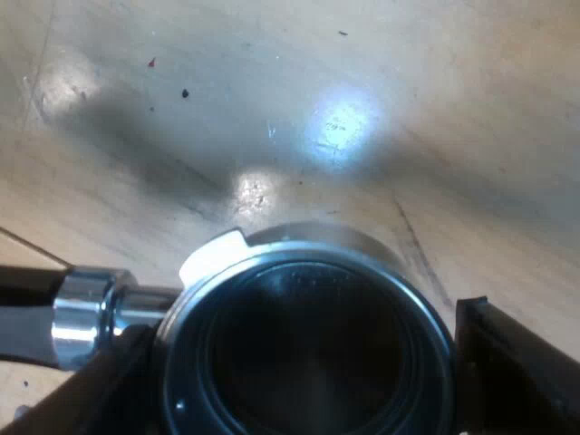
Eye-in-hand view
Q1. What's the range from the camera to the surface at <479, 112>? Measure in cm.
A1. Its depth is about 25.8 cm.

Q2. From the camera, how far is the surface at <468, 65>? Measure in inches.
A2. Around 10.0 in.

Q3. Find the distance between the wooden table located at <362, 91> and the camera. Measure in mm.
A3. Close to 266 mm.

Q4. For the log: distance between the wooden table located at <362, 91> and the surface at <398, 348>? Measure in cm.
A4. About 16.5 cm apart.

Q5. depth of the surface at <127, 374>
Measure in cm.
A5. The surface at <127, 374> sits about 8.8 cm away.

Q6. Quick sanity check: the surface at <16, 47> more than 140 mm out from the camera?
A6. yes

